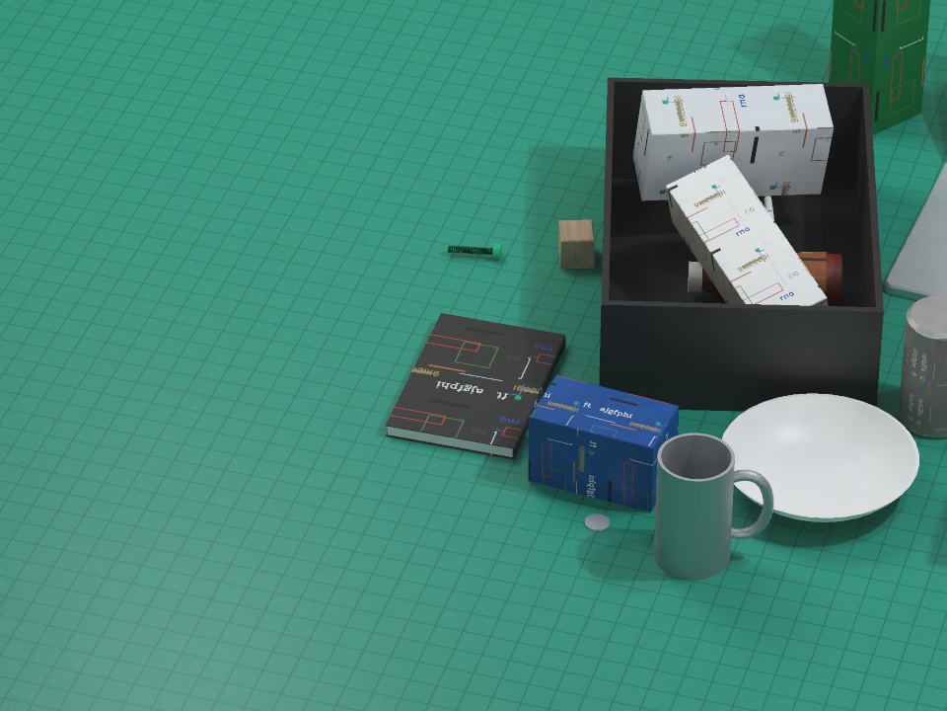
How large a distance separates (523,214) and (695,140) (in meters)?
0.228

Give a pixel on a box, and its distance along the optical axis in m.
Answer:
(737, 127), 4.025 m

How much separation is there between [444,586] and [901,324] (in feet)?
1.923

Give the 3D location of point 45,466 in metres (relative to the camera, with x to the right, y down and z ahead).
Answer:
(-0.394, 0.102, 3.847)

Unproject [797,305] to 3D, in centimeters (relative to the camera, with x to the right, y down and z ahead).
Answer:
(29.9, -4.6, 384.5)

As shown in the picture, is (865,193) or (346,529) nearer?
(346,529)

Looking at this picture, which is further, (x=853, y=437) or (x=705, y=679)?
(x=853, y=437)

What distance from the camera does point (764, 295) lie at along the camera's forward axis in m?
3.912

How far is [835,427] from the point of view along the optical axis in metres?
3.872

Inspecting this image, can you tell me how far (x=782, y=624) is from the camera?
12.046 feet

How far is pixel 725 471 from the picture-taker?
3662 millimetres

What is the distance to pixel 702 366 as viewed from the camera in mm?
3885

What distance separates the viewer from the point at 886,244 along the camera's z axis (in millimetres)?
4128

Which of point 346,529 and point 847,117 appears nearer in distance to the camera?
point 346,529

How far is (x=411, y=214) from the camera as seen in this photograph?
416.8 cm

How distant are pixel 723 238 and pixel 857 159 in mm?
289

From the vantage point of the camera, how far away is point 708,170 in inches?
157.49

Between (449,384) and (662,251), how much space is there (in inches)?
12.22

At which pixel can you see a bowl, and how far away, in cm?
(823, 455), 385.5 cm
